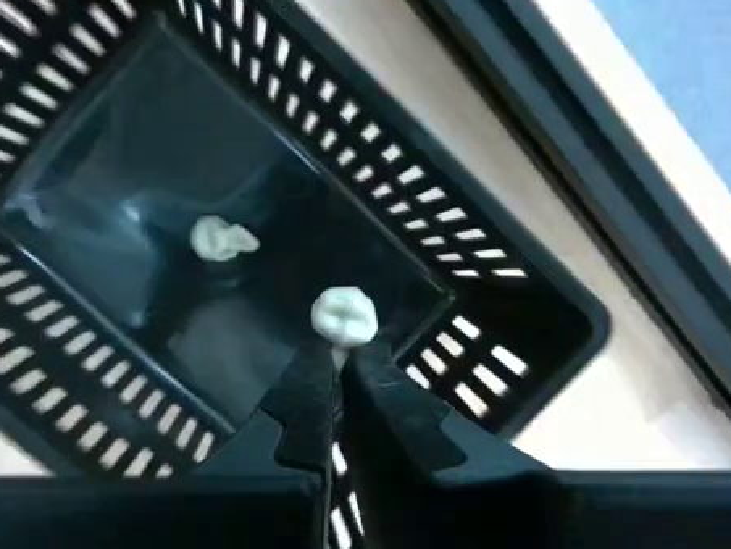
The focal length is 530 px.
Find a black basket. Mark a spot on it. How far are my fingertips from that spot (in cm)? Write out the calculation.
Where the fingertips would meet: pixel (347, 369), depth ≈ 10.9 cm
Black basket: pixel (65, 121), depth ≈ 15.4 cm
Forward = object depth - fingertip depth = 15.4 - 10.9 = 4.5 cm
Right of the fingertips ≈ -7.9 cm
Down from the fingertips ≈ -6.5 cm
Straight-line distance = √(forward² + right² + down²) = √(4.5² + (-7.9)² + (-6.5)²) = 11.2 cm
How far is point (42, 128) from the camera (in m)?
0.151
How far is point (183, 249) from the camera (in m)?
0.164
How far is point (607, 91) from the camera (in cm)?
15.7
